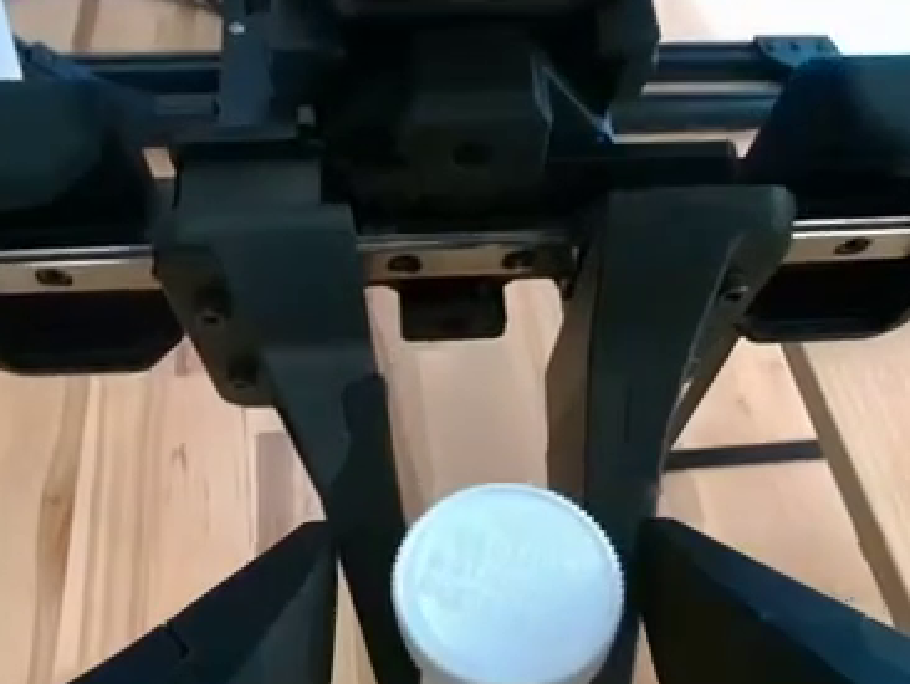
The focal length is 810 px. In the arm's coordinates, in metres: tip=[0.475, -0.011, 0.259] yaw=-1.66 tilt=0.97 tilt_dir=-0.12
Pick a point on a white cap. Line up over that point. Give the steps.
White cap: pixel (503, 575)
Spot straight below the gripper: (501, 548)
Gap right in the image ≈ -0.002 m
Gap up in the image ≈ -0.010 m
Image right, in the arm's axes = (cos(yaw), sin(yaw)) = (cos(-1.66), sin(-1.66)) = (-0.089, -0.996)
Image up, in the arm's axes = (-sin(yaw), cos(yaw)) = (0.996, -0.089)
Move = gap right * image right + gap up * image up = -0.002 * (-0.089, -0.996) + (-0.010) * (0.996, -0.089) = (-0.010, 0.003) m
New position = tip + move = (0.475, -0.011) + (-0.010, 0.003) = (0.465, -0.008) m
Length of the move = sqrt((-0.010)^2 + 0.003^2) = 0.010 m
Lined up to begin with (within 0.02 m)? 0.010 < 0.02, so yes
